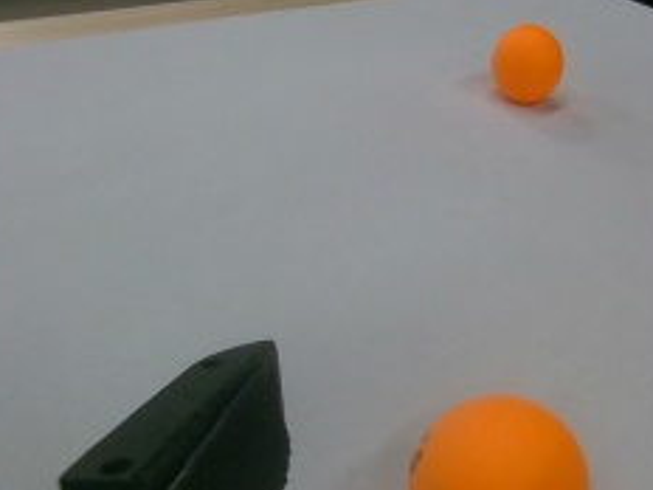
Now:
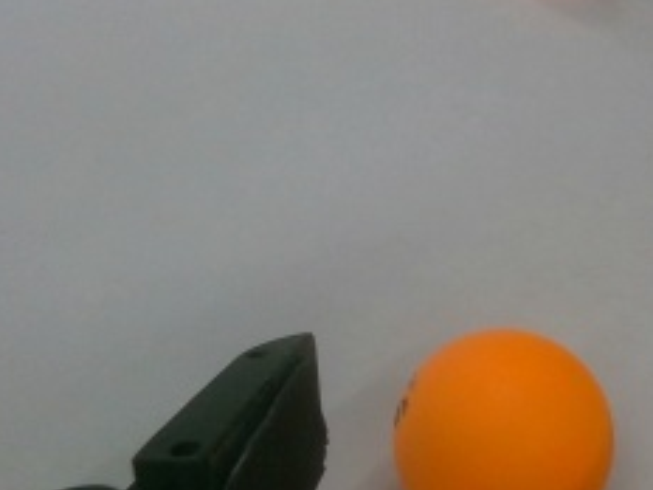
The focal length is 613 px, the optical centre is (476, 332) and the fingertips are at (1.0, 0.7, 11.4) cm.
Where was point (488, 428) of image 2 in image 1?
[488, 470]
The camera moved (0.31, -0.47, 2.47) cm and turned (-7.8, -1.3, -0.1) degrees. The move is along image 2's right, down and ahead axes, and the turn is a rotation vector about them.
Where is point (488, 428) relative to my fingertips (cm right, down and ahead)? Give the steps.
Match in image 1: (488, 470)
Lens distortion: small
With the camera's turn undone = (488, 470) rotated by (7.8, 1.3, 0.1) degrees = (501, 385)
Shift in y = 385 - 428 = -43 px
Pixels from centre = 385 - 332 = 53 px
Depth = (focal length · move down - pixels from centre · move ahead) / shift = (613 · (-0.47) - 53 · 2.47) / (-43) = (-288.11 - 130.91) / (-43) = -419.02 / (-43) = 9.7 cm
Right of the camera = (x - centre x) · depth / focal length = (488 - 476) · 9.7 / 613 = 0.2 cm
Down from the camera = (y - centre y) · depth / focal length = (428 - 332) · 9.7 / 613 = 1.5 cm
Offset = (right, down, depth) - fingertips = (0.2, 1.5, 9.7) - (1.0, 0.7, 11.4) = (-0.8, 0.8, -1.7) cm
Is that point where the fingertips would close? yes
